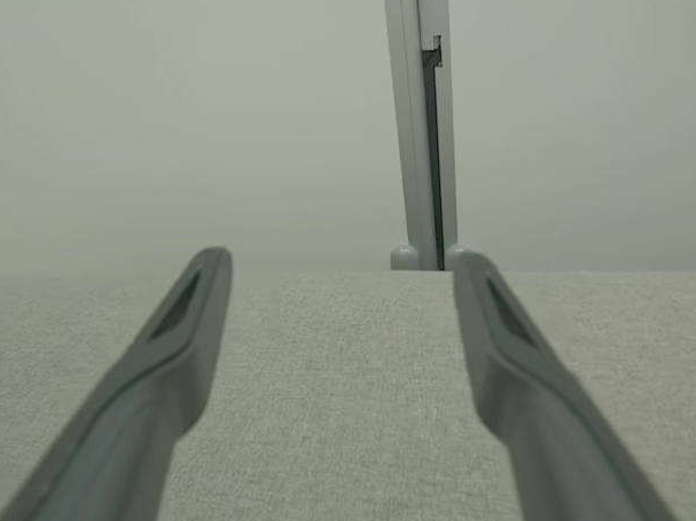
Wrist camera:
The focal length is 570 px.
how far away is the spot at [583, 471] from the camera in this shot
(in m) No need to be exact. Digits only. 0.06
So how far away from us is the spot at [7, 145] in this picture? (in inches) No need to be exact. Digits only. 32
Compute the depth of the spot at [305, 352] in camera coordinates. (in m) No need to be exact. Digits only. 0.34
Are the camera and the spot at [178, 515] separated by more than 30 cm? No
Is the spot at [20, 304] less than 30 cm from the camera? No
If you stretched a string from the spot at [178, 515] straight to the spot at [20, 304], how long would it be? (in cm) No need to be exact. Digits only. 31
